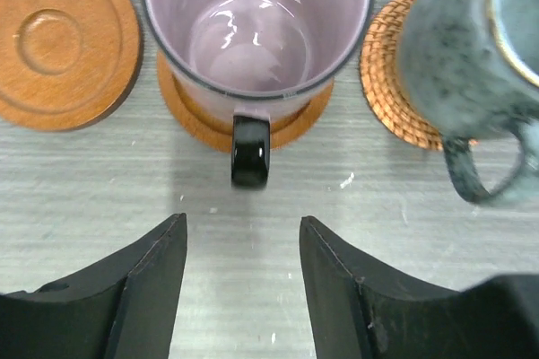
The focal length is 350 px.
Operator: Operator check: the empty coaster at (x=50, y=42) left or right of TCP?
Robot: left
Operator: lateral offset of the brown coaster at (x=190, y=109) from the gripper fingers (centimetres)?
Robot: 3.2 left
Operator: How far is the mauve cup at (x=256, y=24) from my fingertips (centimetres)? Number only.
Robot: 12.6
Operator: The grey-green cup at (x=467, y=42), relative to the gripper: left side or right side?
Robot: right
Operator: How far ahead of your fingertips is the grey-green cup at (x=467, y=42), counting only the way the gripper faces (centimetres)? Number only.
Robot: 5.5
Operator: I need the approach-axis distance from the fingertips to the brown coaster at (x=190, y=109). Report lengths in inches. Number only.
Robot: 3.4
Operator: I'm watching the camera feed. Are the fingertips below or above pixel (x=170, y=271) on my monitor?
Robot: above
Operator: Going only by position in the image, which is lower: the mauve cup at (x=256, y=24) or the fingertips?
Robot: the fingertips
